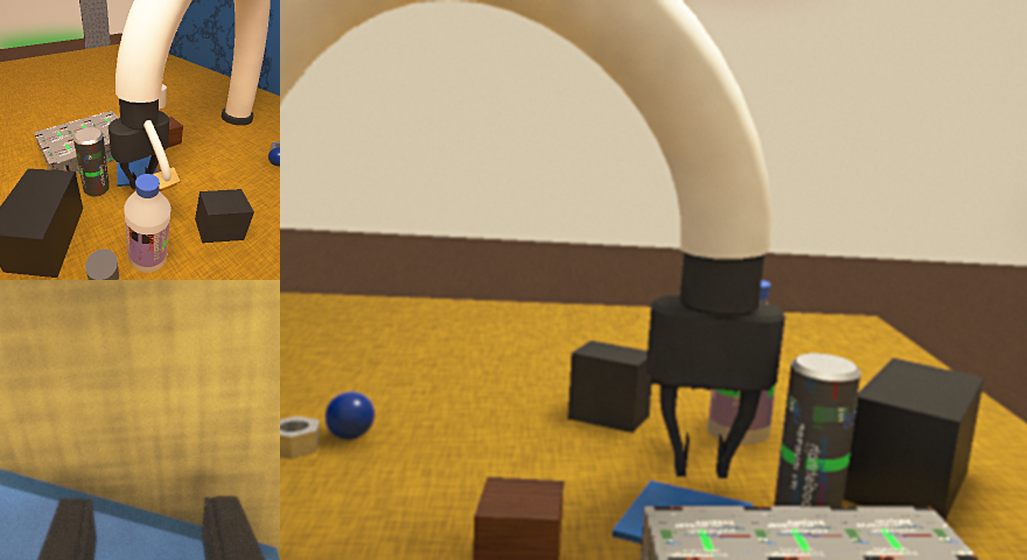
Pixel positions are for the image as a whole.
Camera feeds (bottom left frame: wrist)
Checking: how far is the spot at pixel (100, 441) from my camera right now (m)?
Approx. 0.108 m
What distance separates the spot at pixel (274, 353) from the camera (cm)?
Approx. 9.4 cm
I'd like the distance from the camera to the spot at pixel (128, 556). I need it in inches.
Approx. 4.9 in
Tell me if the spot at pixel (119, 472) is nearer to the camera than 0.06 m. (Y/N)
N
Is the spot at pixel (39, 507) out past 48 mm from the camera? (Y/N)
Y
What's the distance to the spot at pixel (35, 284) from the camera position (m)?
Approx. 0.085 m
